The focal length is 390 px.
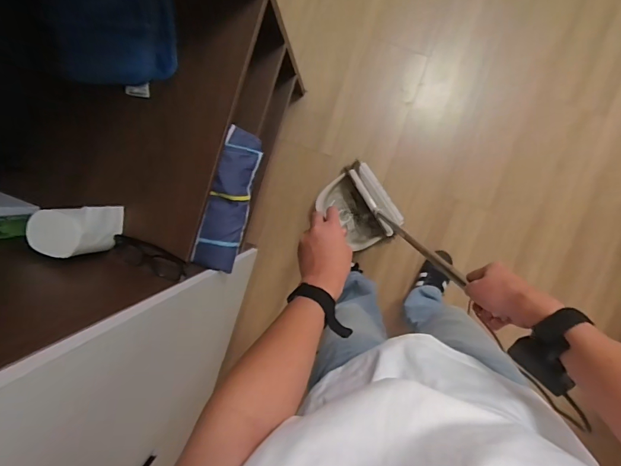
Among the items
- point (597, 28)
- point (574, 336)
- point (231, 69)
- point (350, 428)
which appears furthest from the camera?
point (597, 28)

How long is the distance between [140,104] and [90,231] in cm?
24.8

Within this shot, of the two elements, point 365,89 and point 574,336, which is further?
point 365,89

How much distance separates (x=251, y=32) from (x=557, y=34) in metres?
1.053

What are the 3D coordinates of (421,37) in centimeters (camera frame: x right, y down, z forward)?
(36.0, -63.2, 127.6)

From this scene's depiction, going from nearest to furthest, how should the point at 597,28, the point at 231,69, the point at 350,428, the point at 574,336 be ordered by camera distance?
the point at 350,428 → the point at 574,336 → the point at 231,69 → the point at 597,28

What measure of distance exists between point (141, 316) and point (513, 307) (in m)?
0.480

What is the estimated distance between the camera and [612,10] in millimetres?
1200

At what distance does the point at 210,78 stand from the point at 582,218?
4.047 feet

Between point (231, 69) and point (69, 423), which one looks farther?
point (231, 69)

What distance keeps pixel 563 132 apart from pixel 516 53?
0.292 metres

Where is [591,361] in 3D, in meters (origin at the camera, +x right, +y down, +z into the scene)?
(0.262, 0.119, 0.352)

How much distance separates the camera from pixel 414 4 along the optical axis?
1.272 meters

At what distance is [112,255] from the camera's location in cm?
75.5

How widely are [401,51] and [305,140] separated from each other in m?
0.422

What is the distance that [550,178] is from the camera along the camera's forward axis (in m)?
1.257

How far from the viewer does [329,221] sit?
576mm

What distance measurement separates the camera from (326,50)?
1327 millimetres

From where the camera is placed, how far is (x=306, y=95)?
134.3 cm

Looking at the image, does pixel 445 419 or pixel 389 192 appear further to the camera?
pixel 389 192

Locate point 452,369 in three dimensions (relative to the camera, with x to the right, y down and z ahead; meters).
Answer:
(0.167, 0.161, 0.452)

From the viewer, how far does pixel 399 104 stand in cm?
132.1

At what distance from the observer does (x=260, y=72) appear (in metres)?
0.907
